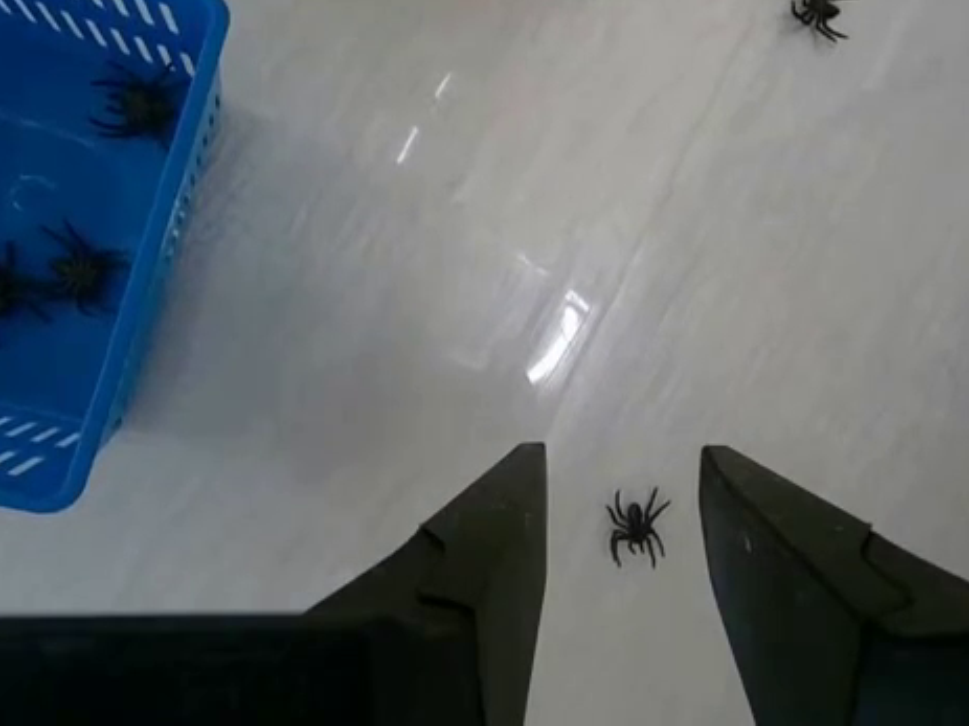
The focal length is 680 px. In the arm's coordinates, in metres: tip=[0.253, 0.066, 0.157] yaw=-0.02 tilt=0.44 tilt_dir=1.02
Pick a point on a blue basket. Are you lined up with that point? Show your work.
Blue basket: pixel (7, 411)
Where the gripper would land: (495, 417)
Offset right in the picture ~ -0.165 m
Offset up in the picture ~ 0.006 m
Picture right, in the arm's axes = (cos(yaw), sin(yaw)) = (cos(-0.02), sin(-0.02)) = (1.000, -0.020)
Picture up, in the arm's axes = (-sin(yaw), cos(yaw)) = (0.020, 1.000)
Move = offset right * picture right + offset up * picture up = -0.165 * (1.000, -0.020) + 0.006 * (0.020, 1.000) = (-0.165, 0.009) m
Goal = tip + move = (0.253, 0.066) + (-0.165, 0.009) = (0.088, 0.075) m
Distance to move = sqrt((-0.165)**2 + 0.009**2) = 0.165 m
Lined up (within 0.02 m)? 0.165 >= 0.02, so no
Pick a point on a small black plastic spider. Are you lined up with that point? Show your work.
Small black plastic spider: pixel (86, 266)
Where the gripper would land: (495, 417)
Offset right in the picture ~ -0.141 m
Offset up in the picture ~ 0.054 m
Picture right, in the arm's axes = (cos(yaw), sin(yaw)) = (cos(-0.02), sin(-0.02)) = (1.000, -0.020)
Picture up, in the arm's axes = (-sin(yaw), cos(yaw)) = (0.020, 1.000)
Move = offset right * picture right + offset up * picture up = -0.141 * (1.000, -0.020) + 0.054 * (0.020, 1.000) = (-0.140, 0.057) m
Goal = tip + move = (0.253, 0.066) + (-0.140, 0.057) = (0.113, 0.123) m
Distance to move = sqrt((-0.140)**2 + 0.057**2) = 0.151 m
Lined up (within 0.02 m)? 0.151 >= 0.02, so no
